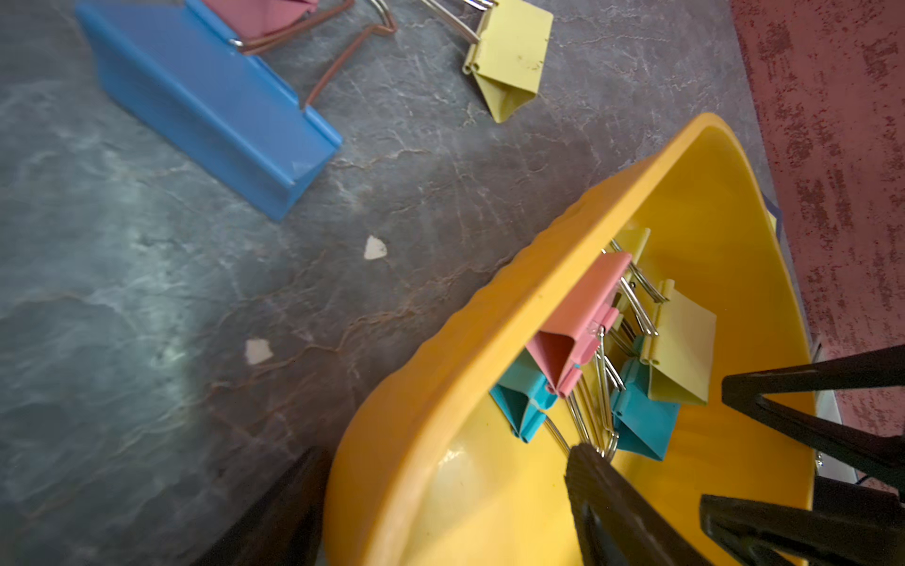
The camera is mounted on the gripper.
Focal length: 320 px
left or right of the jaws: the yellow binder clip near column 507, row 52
right
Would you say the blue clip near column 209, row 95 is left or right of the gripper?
left
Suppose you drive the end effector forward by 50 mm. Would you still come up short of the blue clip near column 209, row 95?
No
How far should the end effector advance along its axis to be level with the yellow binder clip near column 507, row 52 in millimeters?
113
